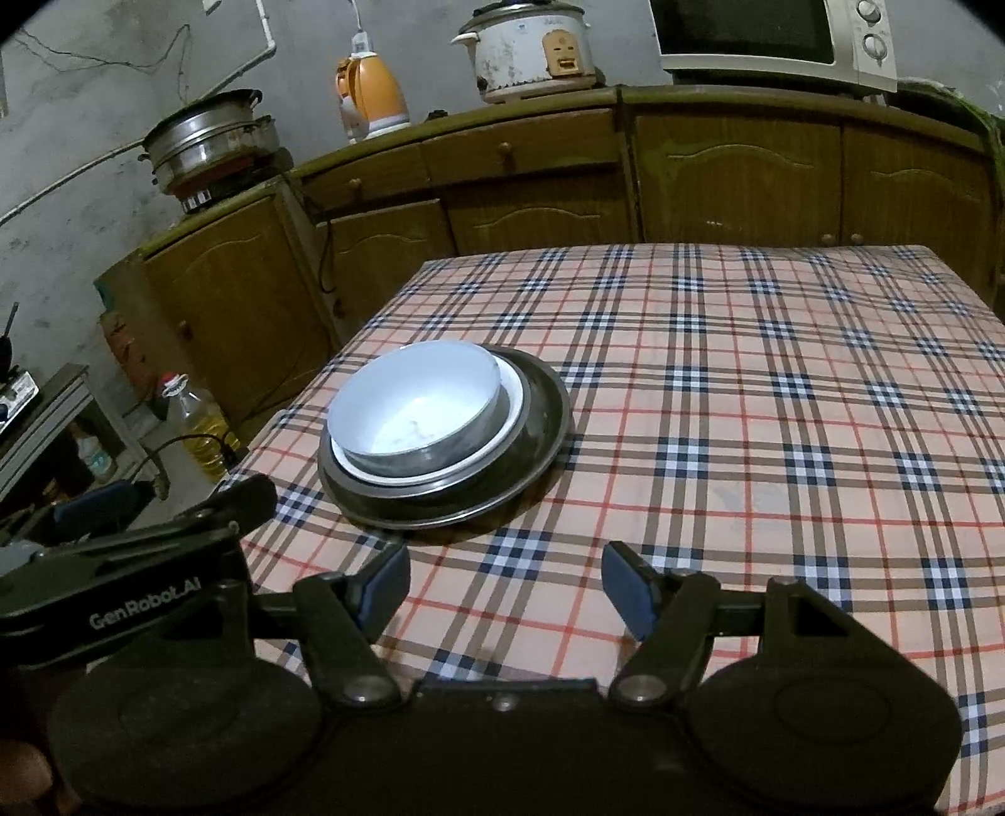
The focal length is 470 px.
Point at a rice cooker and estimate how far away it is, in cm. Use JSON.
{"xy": [528, 49], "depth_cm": 68.8}
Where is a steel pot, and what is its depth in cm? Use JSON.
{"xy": [214, 131], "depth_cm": 77.9}
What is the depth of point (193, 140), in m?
0.76
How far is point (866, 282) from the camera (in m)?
0.46
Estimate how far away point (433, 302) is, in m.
0.62
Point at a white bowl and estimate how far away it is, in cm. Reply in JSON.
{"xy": [510, 381], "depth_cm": 34.0}
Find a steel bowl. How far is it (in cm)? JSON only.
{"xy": [416, 409], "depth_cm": 37.5}
